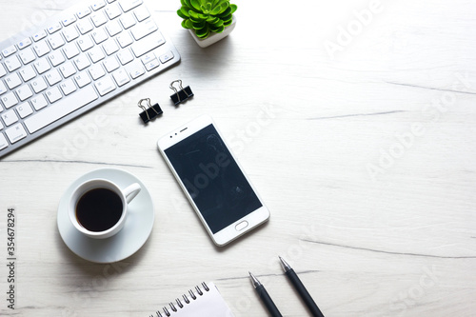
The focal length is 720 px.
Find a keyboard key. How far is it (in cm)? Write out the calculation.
Position in the image: (60, 108)
Edges: (27, 127), (95, 91)
Size in the image = sqrt((95 - 27)^2 + (127 - 91)^2) = 77 px
Actual size ≈ 9.5 cm
Distance from the camera = focal length * actual size / size in the image = 720 * 9.5 / 77 = 88.8 cm
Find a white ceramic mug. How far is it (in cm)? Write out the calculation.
Position in the image: (112, 188)
Edges: (70, 220), (140, 186)
Size in the image = sqrt((140 - 70)^2 + (220 - 186)^2) = 78 px
Actual size ≈ 9.0 cm
Distance from the camera = focal length * actual size / size in the image = 720 * 9.0 / 78 = 83.1 cm
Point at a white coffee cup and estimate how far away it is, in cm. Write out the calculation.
Position in the image: (100, 207)
Edges: (71, 222), (140, 186)
Size in the image = sqrt((140 - 71)^2 + (222 - 186)^2) = 78 px
Actual size ≈ 9.1 cm
Distance from the camera = focal length * actual size / size in the image = 720 * 9.1 / 78 = 84.0 cm
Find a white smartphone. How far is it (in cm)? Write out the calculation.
Position in the image: (212, 180)
Edges: (180, 127), (245, 232)
Size in the image = sqrt((245 - 180)^2 + (232 - 127)^2) = 123 px
Actual size ≈ 15.2 cm
Distance from the camera = focal length * actual size / size in the image = 720 * 15.2 / 123 = 89.0 cm
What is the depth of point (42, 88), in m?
0.882
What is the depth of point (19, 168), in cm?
88.4
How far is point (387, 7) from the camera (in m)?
0.931
